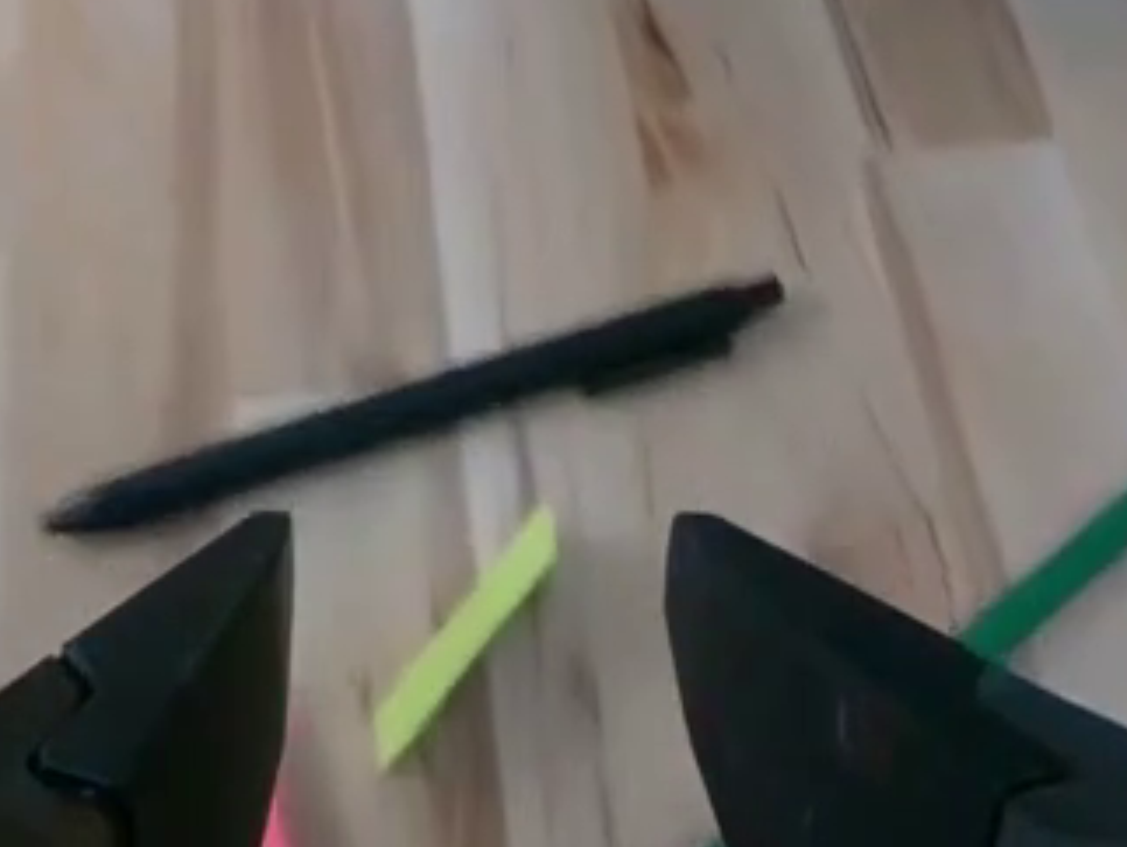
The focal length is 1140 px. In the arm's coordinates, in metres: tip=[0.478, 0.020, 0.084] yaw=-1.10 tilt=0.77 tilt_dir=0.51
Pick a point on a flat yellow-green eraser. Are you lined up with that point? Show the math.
Flat yellow-green eraser: pixel (467, 631)
Spot straight below the gripper: (479, 709)
Gap right in the picture ≈ -0.002 m
Gap up in the picture ≈ 0.009 m
Picture right, in the arm's axes = (cos(yaw), sin(yaw)) = (cos(-1.10), sin(-1.10)) = (0.454, -0.891)
Picture up, in the arm's axes = (-sin(yaw), cos(yaw)) = (0.891, 0.454)
Move = gap right · picture right + gap up · picture up = -0.002 · (0.454, -0.891) + 0.009 · (0.891, 0.454) = (0.007, 0.006) m
Target = tip + move = (0.478, 0.020) + (0.007, 0.006) = (0.485, 0.026) m
Length of the move = √(0.007² + 0.006²) = 0.009 m
Lined up (within 0.02 m)? 0.009 < 0.02, so yes
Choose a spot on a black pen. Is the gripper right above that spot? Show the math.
Black pen: pixel (421, 400)
Spot straight below the gripper: (479, 709)
Gap right in the picture ≈ -0.009 m
Gap up in the picture ≈ 0.054 m
Picture right, in the arm's axes = (cos(yaw), sin(yaw)) = (cos(-1.10), sin(-1.10)) = (0.454, -0.891)
Picture up, in the arm's axes = (-sin(yaw), cos(yaw)) = (0.891, 0.454)
Move = gap right · picture right + gap up · picture up = -0.009 · (0.454, -0.891) + 0.054 · (0.891, 0.454) = (0.044, 0.033) m
Target = tip + move = (0.478, 0.020) + (0.044, 0.033) = (0.522, 0.053) m
Length of the move = √(0.044² + 0.033²) = 0.055 m
Lined up (within 0.02 m)? 0.055 ≥ 0.02, so no
